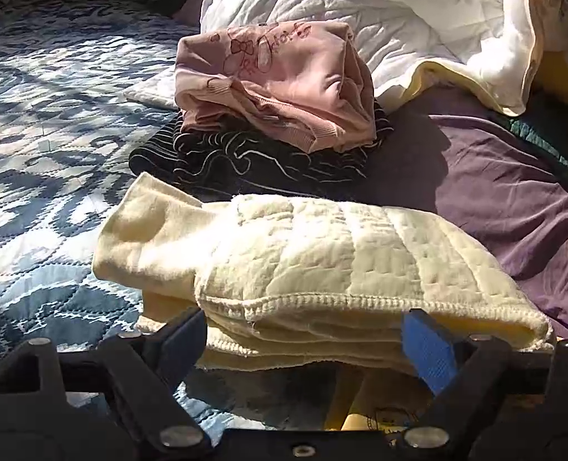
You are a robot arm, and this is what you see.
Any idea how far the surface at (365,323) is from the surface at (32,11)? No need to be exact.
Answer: about 124 cm
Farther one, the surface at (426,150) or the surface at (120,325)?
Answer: the surface at (426,150)
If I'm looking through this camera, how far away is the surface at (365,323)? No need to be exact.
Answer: about 19 cm
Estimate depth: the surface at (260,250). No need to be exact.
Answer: about 21 cm
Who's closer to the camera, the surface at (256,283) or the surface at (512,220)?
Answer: the surface at (256,283)
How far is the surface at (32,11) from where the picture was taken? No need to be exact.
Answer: about 91 cm
